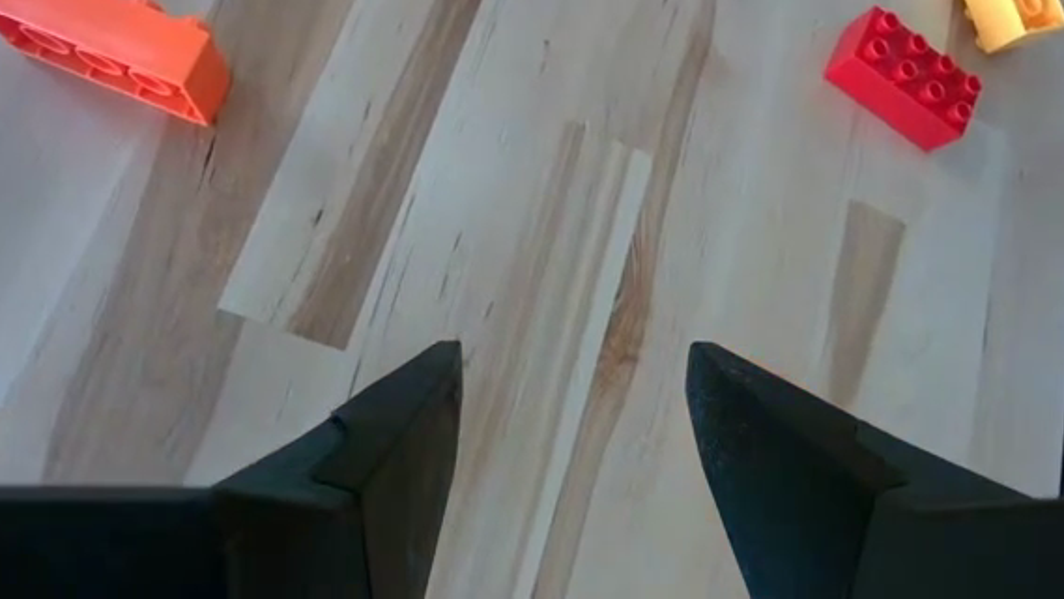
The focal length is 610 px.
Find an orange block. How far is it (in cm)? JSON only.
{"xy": [96, 57], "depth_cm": 18.8}
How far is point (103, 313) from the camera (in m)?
0.191
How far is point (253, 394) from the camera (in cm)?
19.9
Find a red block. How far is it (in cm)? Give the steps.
Pixel: (902, 79)
Edge pixels: (844, 35), (968, 125)
Span in the image = √((968 - 844)² + (125 - 35)²) = 153 px
Physical span ≈ 6.7 cm
Depth = focal length · physical span / span in the image = 610 · 6.7 / 153 = 26.7 cm
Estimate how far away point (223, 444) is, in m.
0.195
